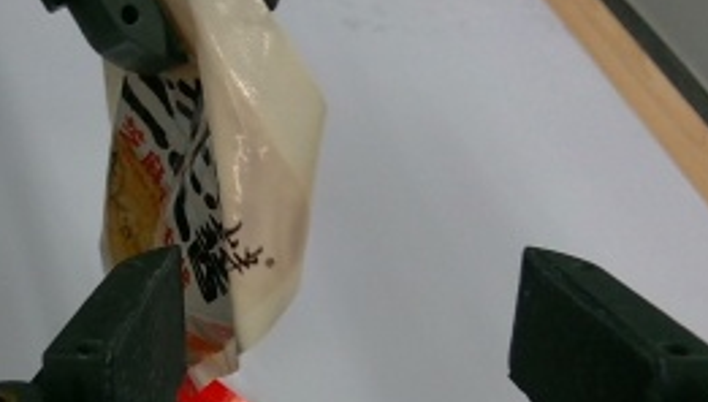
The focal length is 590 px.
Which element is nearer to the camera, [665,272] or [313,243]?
[313,243]

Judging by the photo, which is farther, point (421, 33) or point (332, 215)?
point (421, 33)

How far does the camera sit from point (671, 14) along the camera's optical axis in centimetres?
150.5

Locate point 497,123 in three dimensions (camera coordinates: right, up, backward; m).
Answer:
(0.098, 0.053, -0.426)

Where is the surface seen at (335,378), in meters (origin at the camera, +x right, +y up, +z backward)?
(-0.010, -0.090, -0.291)

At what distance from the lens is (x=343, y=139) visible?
0.383 meters

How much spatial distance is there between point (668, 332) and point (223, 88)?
0.261 feet

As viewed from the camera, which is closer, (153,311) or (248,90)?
(153,311)

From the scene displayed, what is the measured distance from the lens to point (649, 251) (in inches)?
15.51

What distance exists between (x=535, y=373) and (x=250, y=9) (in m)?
0.082

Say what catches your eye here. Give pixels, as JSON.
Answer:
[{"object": "pouch", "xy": [221, 180]}]

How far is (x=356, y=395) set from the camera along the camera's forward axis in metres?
0.289

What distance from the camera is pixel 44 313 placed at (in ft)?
0.890

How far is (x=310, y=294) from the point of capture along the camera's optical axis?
0.315 meters

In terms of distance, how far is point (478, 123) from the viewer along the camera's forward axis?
1.382ft

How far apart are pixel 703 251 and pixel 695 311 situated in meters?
0.050

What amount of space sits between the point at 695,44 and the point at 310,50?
4.444 ft

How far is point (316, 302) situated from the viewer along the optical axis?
12.31 inches
